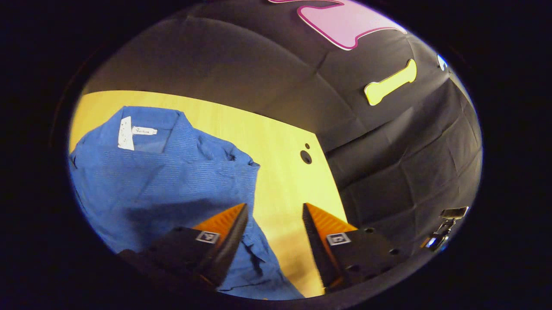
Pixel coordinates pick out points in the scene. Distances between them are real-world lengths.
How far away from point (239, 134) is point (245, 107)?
84 millimetres

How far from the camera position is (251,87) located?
261 mm

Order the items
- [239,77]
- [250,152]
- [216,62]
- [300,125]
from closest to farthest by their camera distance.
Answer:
[216,62]
[239,77]
[250,152]
[300,125]

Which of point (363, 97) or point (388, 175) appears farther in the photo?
point (388, 175)

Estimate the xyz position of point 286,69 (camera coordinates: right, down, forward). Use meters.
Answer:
(0.020, -0.192, 0.224)

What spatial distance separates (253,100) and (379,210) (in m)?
1.006

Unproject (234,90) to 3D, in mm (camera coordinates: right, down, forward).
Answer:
(-89, -160, 261)

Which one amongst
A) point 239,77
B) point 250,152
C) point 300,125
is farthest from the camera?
point 300,125

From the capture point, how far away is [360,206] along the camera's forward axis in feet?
2.298

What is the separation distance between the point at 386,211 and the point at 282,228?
0.870 metres

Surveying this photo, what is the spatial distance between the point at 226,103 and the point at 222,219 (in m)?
0.292

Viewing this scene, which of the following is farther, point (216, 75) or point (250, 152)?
point (250, 152)

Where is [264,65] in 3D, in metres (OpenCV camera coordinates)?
(-0.021, -0.192, 0.207)

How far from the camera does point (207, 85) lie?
224mm

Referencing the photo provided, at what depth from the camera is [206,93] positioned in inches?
9.62

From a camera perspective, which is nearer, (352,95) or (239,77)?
(239,77)

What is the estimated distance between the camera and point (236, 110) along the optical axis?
0.330m

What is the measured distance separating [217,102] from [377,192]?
85.8 cm

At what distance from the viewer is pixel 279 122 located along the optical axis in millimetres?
423

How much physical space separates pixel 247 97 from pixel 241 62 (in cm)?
10.5

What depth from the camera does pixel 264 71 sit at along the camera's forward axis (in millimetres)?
224

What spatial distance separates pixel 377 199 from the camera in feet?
2.041

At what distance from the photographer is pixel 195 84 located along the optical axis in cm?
21.1
